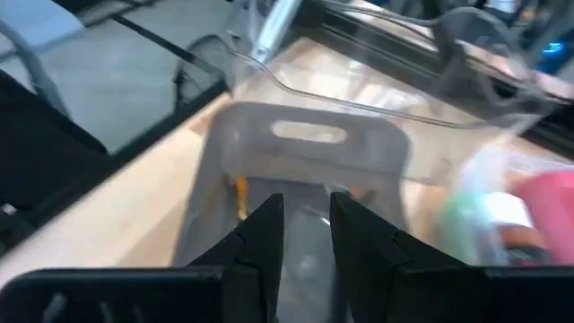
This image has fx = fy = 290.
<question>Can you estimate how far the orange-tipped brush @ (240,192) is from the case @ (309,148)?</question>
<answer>7.0 centimeters</answer>
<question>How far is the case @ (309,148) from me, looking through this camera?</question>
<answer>24.3 centimeters</answer>
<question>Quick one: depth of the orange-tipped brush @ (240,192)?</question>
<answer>25.1 centimeters</answer>
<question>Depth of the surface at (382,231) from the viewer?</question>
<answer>7.4 centimeters</answer>
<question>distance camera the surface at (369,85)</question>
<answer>37.6 centimeters</answer>
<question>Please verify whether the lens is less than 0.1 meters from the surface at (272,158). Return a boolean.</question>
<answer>false</answer>
